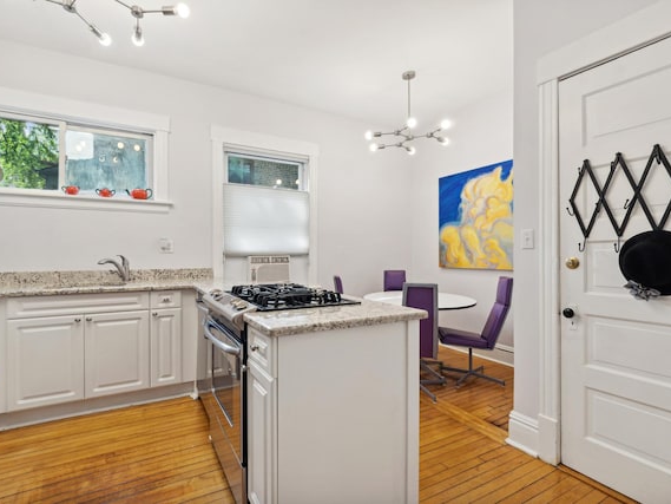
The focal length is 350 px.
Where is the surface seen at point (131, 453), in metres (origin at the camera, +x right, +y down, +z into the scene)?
(-1.21, 1.19, 2.04)

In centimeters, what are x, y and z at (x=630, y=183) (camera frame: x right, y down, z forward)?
(136, -32, 166)

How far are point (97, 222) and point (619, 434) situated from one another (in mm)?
3826

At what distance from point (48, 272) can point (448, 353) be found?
13.0 ft

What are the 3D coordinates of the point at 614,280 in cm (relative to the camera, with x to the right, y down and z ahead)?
(134, 14, 172)

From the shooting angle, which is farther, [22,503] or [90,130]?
[90,130]

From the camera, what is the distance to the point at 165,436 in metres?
2.26

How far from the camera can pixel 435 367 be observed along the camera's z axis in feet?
11.6

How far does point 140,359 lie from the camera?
2.66 meters

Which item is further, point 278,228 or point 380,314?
point 278,228

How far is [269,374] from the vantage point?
1.23 metres

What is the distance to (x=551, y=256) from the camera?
6.39ft

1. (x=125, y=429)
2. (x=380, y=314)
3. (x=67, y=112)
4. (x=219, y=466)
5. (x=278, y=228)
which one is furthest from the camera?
(x=278, y=228)

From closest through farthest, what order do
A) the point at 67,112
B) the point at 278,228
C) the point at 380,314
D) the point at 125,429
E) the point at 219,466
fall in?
the point at 380,314
the point at 219,466
the point at 125,429
the point at 67,112
the point at 278,228

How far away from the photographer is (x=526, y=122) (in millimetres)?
2080

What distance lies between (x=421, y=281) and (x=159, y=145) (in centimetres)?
349

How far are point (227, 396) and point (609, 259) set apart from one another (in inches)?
77.0

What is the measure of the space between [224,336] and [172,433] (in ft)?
3.82

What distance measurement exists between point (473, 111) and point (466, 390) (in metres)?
2.98

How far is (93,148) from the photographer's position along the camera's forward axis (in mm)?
3109

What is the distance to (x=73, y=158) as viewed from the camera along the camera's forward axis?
3023 millimetres

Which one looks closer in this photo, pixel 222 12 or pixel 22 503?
pixel 22 503

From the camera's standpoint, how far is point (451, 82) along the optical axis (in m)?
3.47
